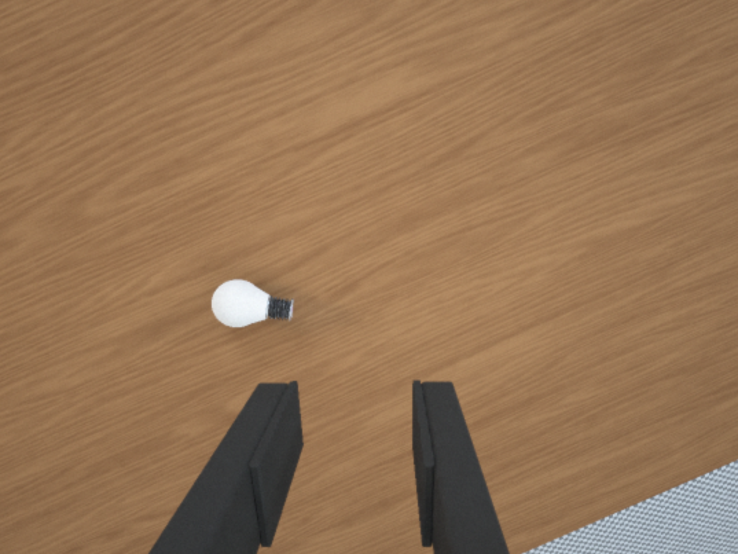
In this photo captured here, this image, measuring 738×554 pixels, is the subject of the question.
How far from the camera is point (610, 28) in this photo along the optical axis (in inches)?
7.80

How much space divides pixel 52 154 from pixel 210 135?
0.255ft

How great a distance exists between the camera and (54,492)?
0.817ft

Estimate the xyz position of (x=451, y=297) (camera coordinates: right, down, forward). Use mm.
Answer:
(55, 14, 236)

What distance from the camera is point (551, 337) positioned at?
0.828ft

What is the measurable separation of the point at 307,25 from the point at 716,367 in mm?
380

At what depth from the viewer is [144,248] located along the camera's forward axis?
0.684ft

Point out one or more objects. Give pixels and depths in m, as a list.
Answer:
- bulb [248, 304]: 0.199 m

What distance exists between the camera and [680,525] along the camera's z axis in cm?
140.1

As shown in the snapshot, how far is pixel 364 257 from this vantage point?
222mm

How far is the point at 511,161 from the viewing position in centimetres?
21.4

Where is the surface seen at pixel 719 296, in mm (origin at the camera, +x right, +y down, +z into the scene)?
(261, 15, 256)

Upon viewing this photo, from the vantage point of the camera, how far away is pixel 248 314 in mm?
200

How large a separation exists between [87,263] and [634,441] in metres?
0.42
